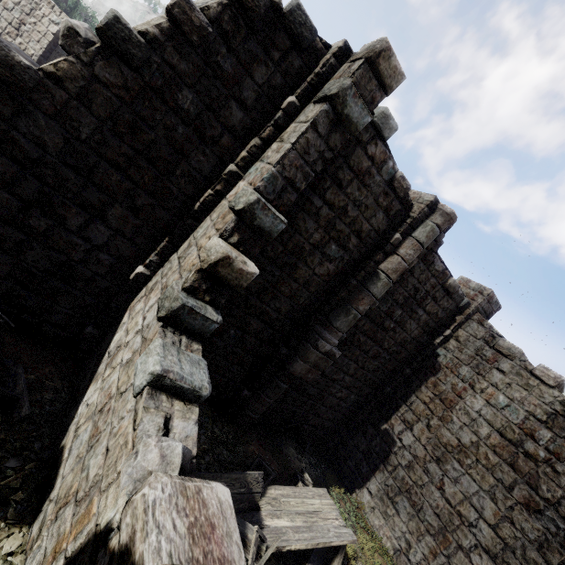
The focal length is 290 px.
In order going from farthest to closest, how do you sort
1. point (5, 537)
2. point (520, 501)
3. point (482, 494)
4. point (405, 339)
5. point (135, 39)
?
point (405, 339) > point (482, 494) > point (520, 501) > point (135, 39) > point (5, 537)

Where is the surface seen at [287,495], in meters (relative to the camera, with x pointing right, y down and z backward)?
(0.12, 4.77, -6.51)

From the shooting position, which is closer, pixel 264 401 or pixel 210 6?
pixel 210 6

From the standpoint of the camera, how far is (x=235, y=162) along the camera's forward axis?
558 cm

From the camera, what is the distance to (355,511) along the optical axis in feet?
30.2

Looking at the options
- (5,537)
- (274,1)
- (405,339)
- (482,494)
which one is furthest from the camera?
(405,339)

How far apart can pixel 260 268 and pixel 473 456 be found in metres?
8.10

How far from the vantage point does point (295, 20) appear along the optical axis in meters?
5.10

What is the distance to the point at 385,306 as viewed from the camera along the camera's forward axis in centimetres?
922

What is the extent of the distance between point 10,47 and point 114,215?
254 cm

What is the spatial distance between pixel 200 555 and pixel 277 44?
6.97m

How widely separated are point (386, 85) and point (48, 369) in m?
7.96

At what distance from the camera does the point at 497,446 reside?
26.7 ft

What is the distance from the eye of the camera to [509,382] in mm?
8777

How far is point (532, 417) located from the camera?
8021mm

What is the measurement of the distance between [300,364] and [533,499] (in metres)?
6.51

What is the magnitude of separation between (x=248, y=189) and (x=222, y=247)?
4.02 ft

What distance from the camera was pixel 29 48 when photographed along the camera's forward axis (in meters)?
13.1

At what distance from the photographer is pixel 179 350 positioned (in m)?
3.98

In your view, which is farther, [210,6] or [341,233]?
[341,233]

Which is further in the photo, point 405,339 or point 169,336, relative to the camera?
point 405,339

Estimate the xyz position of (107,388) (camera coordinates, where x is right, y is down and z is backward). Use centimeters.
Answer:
(-250, 152, -417)

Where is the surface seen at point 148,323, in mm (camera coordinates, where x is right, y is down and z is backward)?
(-2075, 640, -4527)
